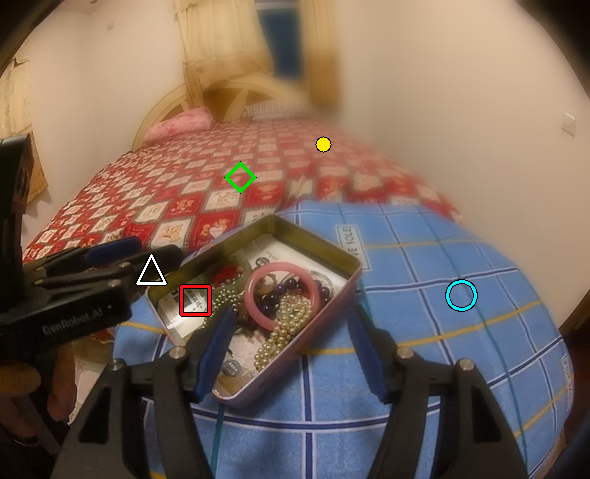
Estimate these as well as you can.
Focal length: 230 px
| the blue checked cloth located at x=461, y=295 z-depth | 23.3 cm |
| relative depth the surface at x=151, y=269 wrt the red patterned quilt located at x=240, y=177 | -44.2 cm |
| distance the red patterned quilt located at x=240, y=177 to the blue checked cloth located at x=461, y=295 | 54.8 cm |
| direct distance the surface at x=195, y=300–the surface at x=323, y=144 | 84.5 cm |
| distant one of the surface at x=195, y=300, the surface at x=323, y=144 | the surface at x=323, y=144 |
